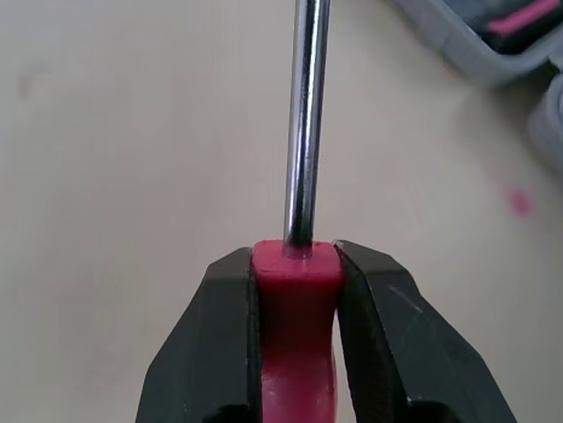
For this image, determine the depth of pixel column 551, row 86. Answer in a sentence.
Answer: It's roughly 161 millimeters from the lens.
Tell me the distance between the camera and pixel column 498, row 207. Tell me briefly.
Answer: Roughly 164 millimeters.
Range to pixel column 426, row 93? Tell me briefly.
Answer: Somewhere near 170 millimeters.
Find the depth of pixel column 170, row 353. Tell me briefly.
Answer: 67 millimeters, roughly.
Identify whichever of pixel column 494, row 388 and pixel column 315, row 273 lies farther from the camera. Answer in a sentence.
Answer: The farther one is pixel column 315, row 273.
